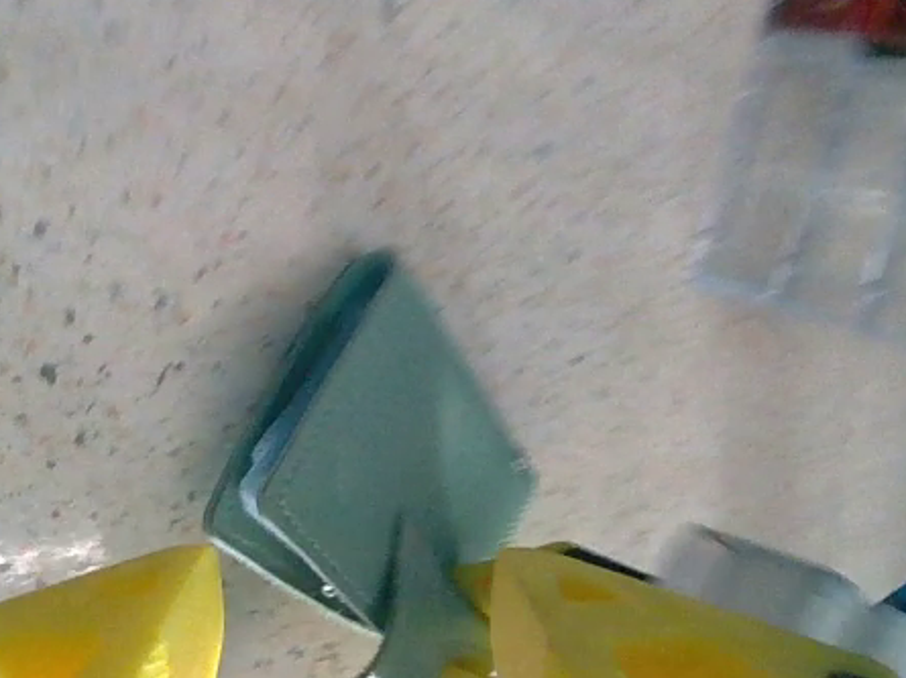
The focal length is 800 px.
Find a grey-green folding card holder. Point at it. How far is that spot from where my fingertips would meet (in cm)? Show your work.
Where the fingertips would meet: at (354, 585), depth ≈ 9.3 cm
Grey-green folding card holder: at (377, 432), depth ≈ 18.7 cm
Ahead = object depth - fingertip depth = 18.7 - 9.3 = 9.4 cm
Right of the fingertips ≈ 0.7 cm
Down from the fingertips ≈ -0.2 cm
Distance = sqrt(ahead^2 + right^2 + down^2) = sqrt(9.4^2 + 0.7^2 + (-0.2)^2) = 9.4 cm
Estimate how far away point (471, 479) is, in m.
0.217
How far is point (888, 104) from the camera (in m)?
0.404
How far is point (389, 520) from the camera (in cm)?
18.6
